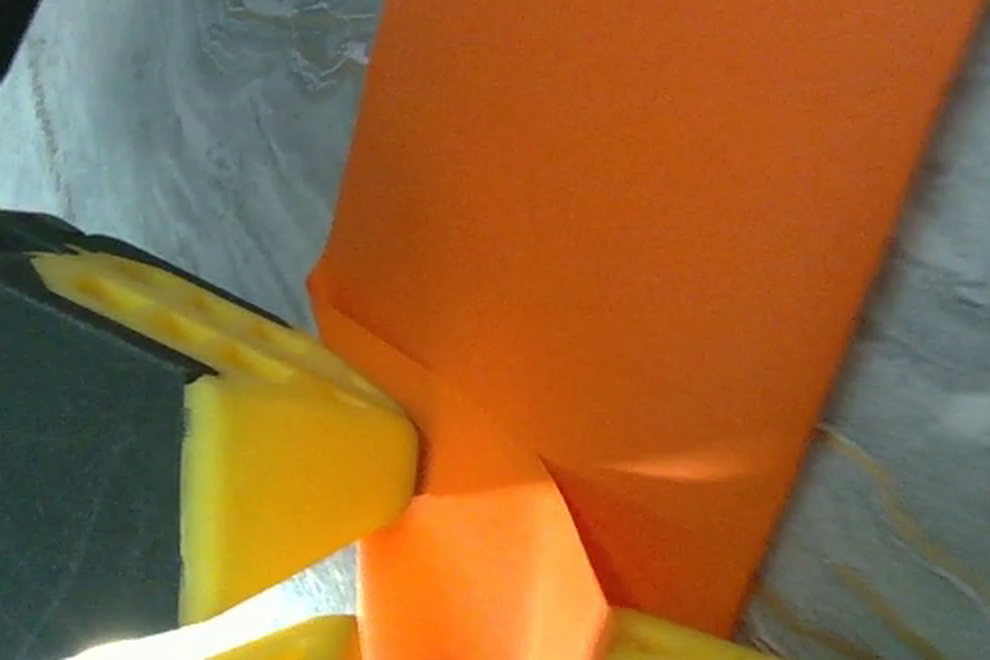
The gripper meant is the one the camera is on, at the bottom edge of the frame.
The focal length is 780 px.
The fingertips will meet the paper at x=661, y=173 after a gripper-frame move of 2.4 cm to the right, 5.1 cm up and 2.7 cm forward.
